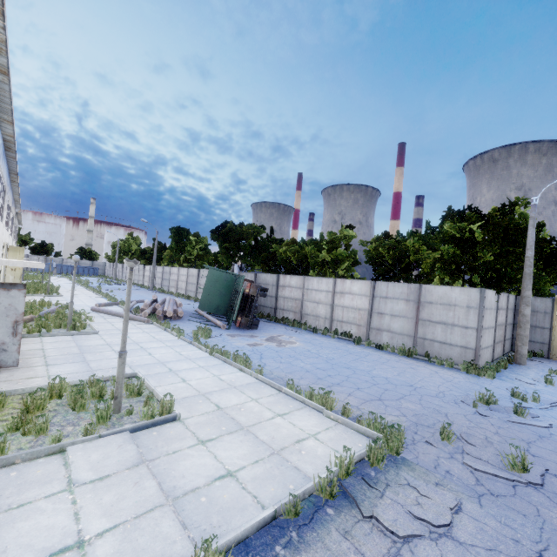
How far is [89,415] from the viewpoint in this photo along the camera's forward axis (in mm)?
5832

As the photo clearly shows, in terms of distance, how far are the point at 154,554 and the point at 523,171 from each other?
9788 cm

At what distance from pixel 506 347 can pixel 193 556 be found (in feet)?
69.3

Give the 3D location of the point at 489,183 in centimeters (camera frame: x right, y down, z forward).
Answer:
(5755, -2598, 7594)

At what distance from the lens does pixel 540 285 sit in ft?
67.1

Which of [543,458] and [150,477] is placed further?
[543,458]

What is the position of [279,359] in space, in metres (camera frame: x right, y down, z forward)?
(0.05, 3.31, 11.46)

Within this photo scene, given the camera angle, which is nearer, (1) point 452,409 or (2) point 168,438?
(2) point 168,438

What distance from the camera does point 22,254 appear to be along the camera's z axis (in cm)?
2400

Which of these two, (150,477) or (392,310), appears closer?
(150,477)

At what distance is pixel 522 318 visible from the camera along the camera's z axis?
14773mm

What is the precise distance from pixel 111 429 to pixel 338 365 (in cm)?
815

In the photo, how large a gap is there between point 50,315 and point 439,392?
17733 mm

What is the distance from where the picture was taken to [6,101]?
870cm

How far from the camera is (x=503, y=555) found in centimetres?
352

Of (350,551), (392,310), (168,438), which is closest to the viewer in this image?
(350,551)

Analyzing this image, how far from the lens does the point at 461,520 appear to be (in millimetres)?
4008

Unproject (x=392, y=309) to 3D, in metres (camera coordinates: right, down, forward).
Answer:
(6.53, 1.78, 16.02)

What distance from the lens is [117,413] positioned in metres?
5.99

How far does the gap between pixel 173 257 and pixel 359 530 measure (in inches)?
1919

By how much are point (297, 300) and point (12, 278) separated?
920 inches

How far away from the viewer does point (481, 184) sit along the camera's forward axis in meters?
77.9

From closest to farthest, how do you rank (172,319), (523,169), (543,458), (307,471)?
(307,471), (543,458), (172,319), (523,169)
